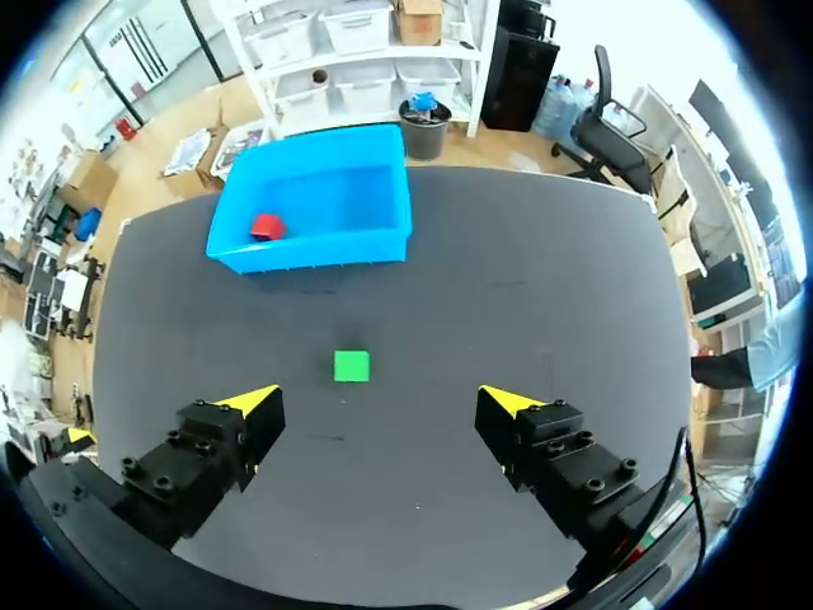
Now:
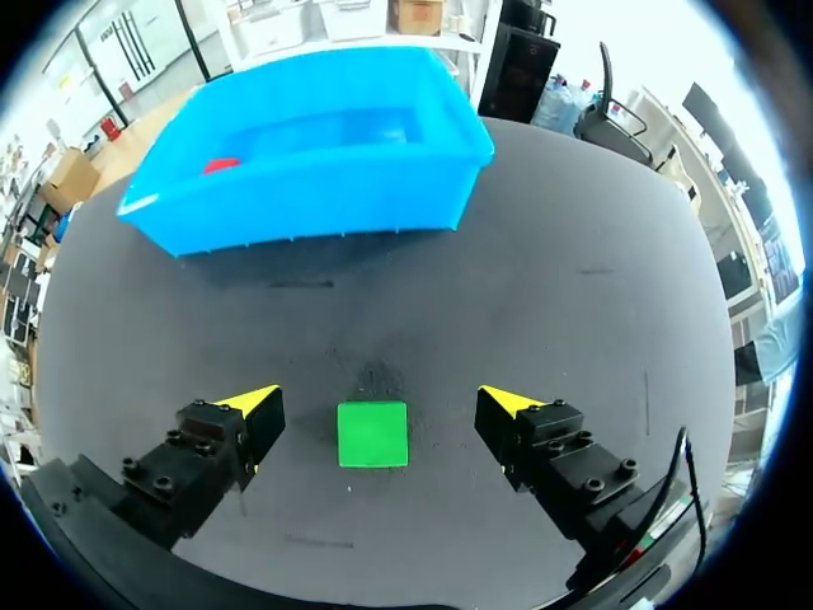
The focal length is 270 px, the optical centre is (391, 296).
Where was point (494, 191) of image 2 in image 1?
[436, 233]
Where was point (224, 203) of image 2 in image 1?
[278, 254]
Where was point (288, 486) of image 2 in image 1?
[310, 400]
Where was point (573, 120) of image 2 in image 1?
[572, 121]
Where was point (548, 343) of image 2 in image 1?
[455, 329]
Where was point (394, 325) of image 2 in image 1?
[367, 316]
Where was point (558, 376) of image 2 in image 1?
[460, 349]
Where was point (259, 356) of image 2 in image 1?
[298, 331]
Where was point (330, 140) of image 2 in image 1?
[335, 198]
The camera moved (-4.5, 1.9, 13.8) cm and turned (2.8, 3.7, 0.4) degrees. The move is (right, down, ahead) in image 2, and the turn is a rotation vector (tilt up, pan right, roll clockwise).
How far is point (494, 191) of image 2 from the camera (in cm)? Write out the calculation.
Match in image 1: (436, 233)
Lens distortion: too large to triangulate
Depth: about 18.2 cm
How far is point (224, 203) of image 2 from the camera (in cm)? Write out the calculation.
Match in image 1: (278, 254)
Lens distortion: too large to triangulate
Depth: about 11.8 cm
